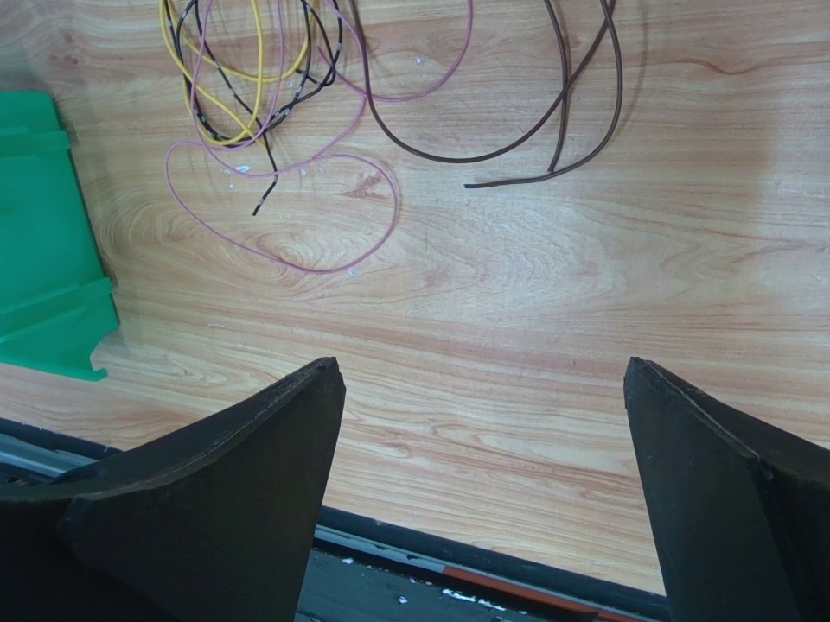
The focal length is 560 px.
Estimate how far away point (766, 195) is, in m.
0.203
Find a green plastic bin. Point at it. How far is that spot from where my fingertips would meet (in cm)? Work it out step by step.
Where the fingertips would meet: at (481, 373), depth ≈ 14.9 cm
Green plastic bin: at (24, 283), depth ≈ 30.5 cm
Ahead = object depth - fingertip depth = 30.5 - 14.9 = 15.6 cm
Right of the fingertips ≈ -25.4 cm
Down from the fingertips ≈ -3.1 cm
Total distance = √(ahead² + right² + down²) = √(15.6² + (-25.4)² + (-3.1)²) = 30.0 cm
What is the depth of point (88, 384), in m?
0.405
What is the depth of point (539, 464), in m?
0.282
